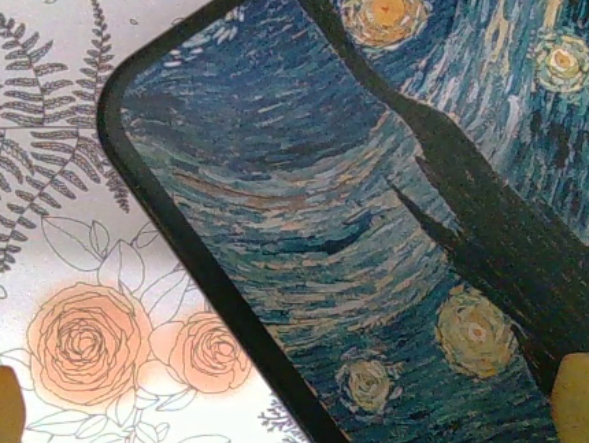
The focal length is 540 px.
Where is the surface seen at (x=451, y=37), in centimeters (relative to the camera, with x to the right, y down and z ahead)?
(3.2, -3.7, 10.7)

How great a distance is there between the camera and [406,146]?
104 millimetres

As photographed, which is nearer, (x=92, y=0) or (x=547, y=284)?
(x=547, y=284)

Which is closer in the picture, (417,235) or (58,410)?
(417,235)

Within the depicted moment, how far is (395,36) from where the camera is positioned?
10.6 centimetres

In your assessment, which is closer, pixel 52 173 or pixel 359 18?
pixel 359 18

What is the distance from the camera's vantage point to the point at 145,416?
173 millimetres

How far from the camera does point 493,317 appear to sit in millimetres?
100

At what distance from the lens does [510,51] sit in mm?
108

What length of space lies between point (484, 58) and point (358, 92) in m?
0.027

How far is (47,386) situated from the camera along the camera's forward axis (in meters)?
0.172

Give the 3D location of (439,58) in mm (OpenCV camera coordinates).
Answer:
(29, -33, 106)

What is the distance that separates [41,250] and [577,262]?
0.157m

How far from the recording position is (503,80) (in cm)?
10.7

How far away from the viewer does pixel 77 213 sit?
17.8cm

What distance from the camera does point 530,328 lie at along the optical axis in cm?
10.0

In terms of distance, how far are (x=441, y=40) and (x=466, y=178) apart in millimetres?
29

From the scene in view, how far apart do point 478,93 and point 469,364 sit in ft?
0.170

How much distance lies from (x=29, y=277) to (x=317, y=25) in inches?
5.11

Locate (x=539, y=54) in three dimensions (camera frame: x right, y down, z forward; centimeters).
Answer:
(5.0, -3.4, 10.9)

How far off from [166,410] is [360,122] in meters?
0.119
